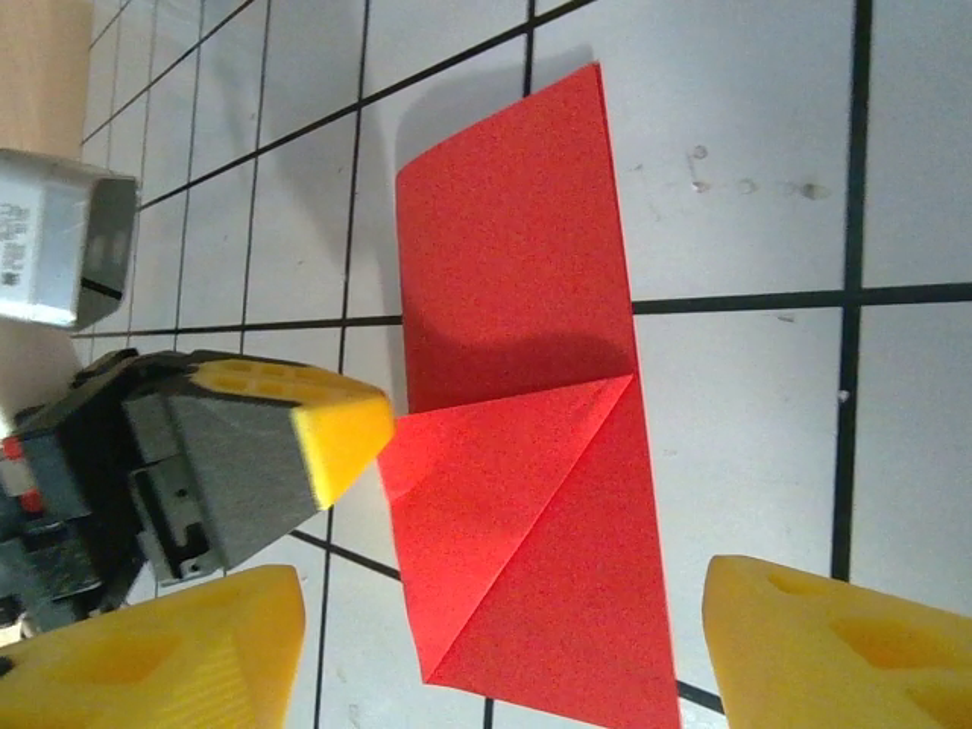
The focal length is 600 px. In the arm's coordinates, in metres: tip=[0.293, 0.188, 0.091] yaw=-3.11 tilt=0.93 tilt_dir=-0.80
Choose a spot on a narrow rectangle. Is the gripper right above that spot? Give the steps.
Narrow rectangle: at (524, 274)
Going straight down, the gripper lands at: (712, 543)
Error right in the picture ≈ -0.053 m
Error up in the picture ≈ 0.084 m
Picture right, in the arm's axes = (cos(yaw), sin(yaw)) = (cos(-3.11), sin(-3.11)) = (-1.000, -0.032)
Picture up, in the arm's axes = (-sin(yaw), cos(yaw)) = (0.032, -1.000)
Move = error right × picture right + error up × picture up = -0.053 × (-1.000, -0.032) + 0.084 × (0.032, -1.000) = (0.056, -0.082) m
Goal = tip + move = (0.293, 0.188) + (0.056, -0.082) = (0.349, 0.106) m
Length of the move = √(0.056² + (-0.082)²) = 0.099 m
Lined up (within 0.02 m)? 0.099 ≥ 0.02, so no
